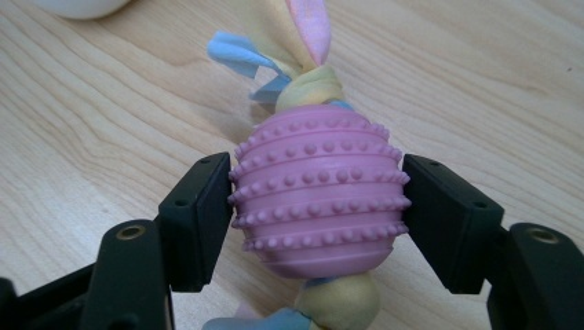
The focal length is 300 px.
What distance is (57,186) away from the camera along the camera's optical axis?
0.466 feet

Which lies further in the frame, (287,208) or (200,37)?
(200,37)

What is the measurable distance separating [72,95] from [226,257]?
117mm

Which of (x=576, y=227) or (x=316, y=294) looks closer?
(x=316, y=294)

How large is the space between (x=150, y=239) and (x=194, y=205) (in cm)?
1.2

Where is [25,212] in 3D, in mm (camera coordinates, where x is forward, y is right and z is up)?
(138, -124, -22)

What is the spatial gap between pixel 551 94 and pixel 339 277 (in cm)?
17.1

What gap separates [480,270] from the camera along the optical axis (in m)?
0.07

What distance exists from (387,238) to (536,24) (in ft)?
0.61

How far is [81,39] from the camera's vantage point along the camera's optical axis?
163 millimetres

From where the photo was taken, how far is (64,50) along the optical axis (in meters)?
0.16

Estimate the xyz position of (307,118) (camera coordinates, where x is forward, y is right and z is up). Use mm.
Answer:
(82, 4, 13)

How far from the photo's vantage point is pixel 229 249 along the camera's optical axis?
137 millimetres

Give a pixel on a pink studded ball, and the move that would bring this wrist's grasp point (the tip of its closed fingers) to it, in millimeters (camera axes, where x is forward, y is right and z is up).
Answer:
(317, 189), offset (-37, -2, 0)

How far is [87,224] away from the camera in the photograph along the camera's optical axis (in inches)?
5.42

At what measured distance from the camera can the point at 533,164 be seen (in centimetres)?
15.3

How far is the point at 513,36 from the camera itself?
0.17 metres

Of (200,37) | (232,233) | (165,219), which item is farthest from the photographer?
(200,37)
